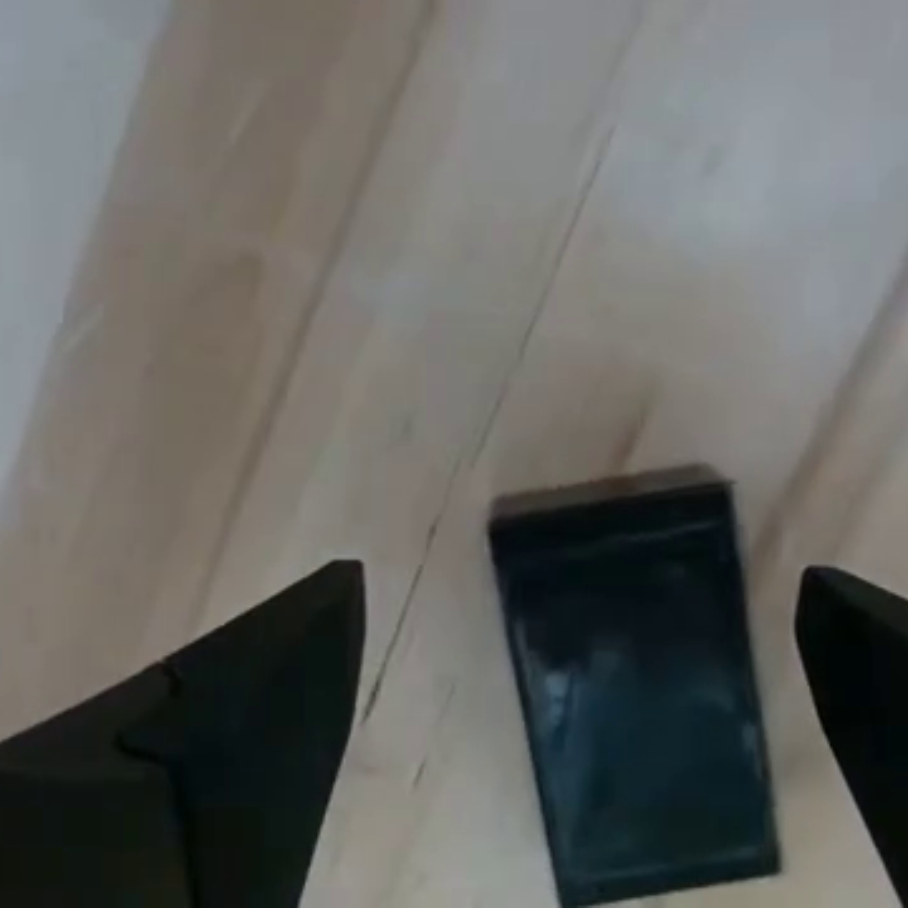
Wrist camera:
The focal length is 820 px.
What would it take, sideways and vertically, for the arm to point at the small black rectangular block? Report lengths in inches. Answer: Right: 0.3 inches, down: 0.6 inches.
